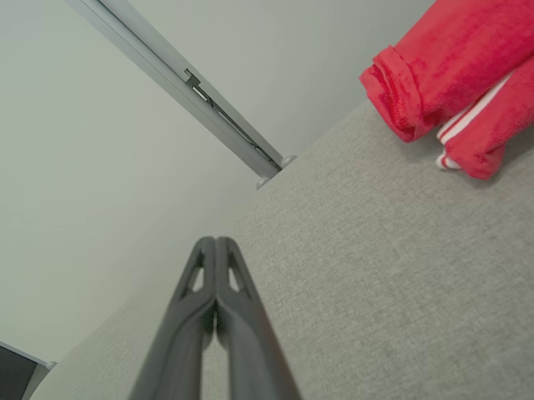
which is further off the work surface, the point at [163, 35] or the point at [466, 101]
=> The point at [163, 35]
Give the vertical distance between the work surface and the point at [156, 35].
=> 7.8 inches
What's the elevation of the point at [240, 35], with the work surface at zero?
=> 3.8 inches
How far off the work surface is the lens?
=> 6.8 inches
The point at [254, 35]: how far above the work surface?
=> 3.2 inches
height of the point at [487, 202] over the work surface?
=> 0.0 inches
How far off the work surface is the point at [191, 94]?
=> 3.5 inches
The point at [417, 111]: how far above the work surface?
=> 1.5 inches
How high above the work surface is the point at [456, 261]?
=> 0.0 inches
